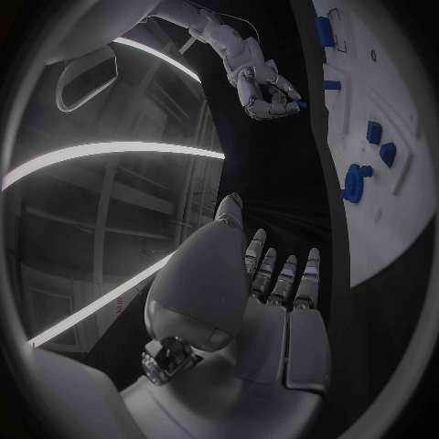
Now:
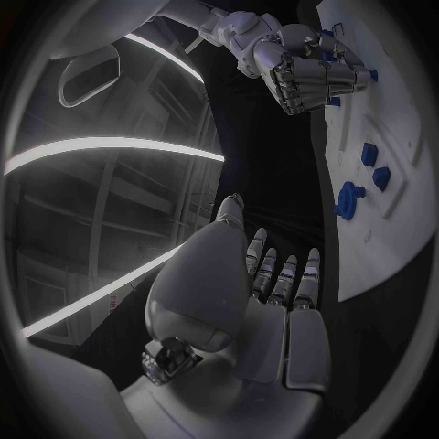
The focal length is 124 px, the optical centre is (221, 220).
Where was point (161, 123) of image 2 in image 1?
[159, 125]
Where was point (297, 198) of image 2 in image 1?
[300, 190]
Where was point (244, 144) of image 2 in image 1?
[244, 139]
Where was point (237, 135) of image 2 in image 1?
[236, 131]
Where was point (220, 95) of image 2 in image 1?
[218, 92]
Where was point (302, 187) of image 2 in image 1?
[304, 178]
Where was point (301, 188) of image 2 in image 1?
[303, 180]
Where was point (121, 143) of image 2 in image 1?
[120, 147]
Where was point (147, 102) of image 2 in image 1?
[145, 106]
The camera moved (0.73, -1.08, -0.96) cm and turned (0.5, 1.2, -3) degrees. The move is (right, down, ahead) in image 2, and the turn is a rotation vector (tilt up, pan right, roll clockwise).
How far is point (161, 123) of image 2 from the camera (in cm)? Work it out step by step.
In image 1: (159, 125)
Lens distortion: too large to triangulate
Depth ≈ 205.5 cm
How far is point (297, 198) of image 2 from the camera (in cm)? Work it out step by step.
In image 1: (300, 190)
Lens distortion: too large to triangulate
Depth ≈ 109.5 cm
